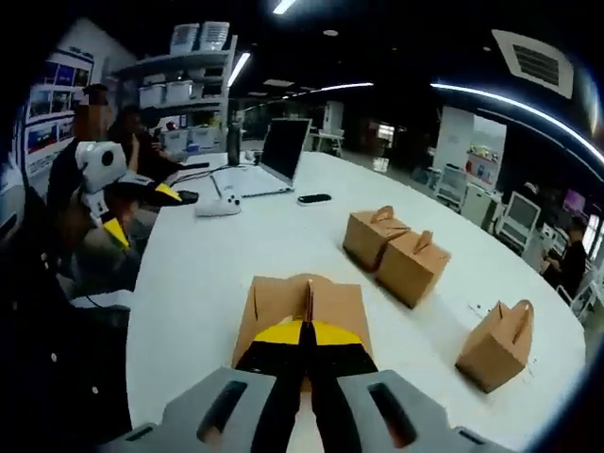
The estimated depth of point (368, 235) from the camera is 35.6 cm.
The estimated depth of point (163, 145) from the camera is 157.8 cm.
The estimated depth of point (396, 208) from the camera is 70.2 cm.
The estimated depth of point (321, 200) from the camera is 62.6 cm.
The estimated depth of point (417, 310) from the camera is 28.4 cm.
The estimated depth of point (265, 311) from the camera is 13.3 cm.
